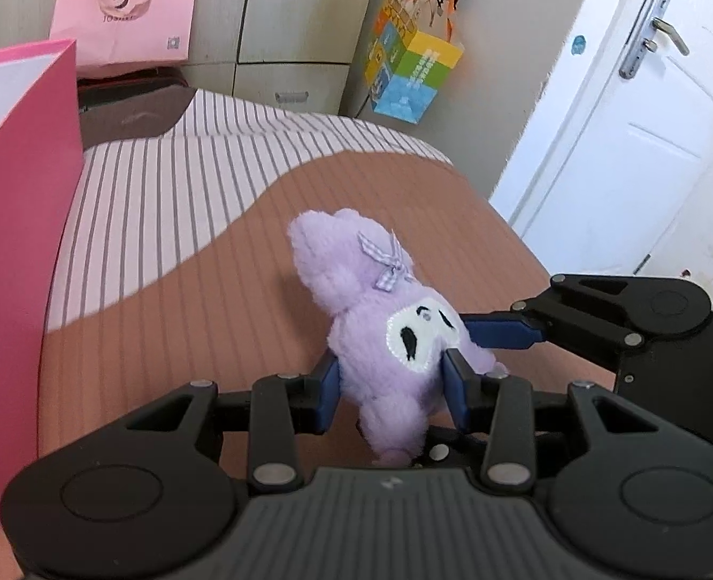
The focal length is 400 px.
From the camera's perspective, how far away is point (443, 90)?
2.420ft

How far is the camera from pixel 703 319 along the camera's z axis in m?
0.11

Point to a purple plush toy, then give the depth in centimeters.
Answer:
(385, 320), 14.3 centimeters

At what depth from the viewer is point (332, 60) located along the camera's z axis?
3.308ft

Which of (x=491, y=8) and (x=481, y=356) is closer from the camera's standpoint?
(x=481, y=356)

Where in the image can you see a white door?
(652, 111)

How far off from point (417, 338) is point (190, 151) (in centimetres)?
27.2

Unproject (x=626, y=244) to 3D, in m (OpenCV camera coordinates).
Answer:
(0.841, -0.132, 1.040)

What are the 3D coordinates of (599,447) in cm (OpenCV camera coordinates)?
(4.5, 3.1, 6.1)

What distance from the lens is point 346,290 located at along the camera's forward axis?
149mm

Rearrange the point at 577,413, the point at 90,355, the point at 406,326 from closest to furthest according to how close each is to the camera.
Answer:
1. the point at 577,413
2. the point at 406,326
3. the point at 90,355

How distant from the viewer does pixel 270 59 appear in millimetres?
920

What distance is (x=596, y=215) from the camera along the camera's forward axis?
0.85 metres

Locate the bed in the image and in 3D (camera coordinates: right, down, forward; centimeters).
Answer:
(181, 234), at (-11.7, -3.5, 24.7)

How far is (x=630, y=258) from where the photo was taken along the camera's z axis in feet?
3.71

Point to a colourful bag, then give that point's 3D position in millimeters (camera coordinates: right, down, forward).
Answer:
(411, 74), at (98, -405, 671)

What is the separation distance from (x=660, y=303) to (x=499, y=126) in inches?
23.42

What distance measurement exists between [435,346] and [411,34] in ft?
2.21

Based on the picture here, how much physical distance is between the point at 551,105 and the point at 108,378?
693 millimetres

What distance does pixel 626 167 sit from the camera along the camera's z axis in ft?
2.46

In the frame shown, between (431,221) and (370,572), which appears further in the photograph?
(431,221)
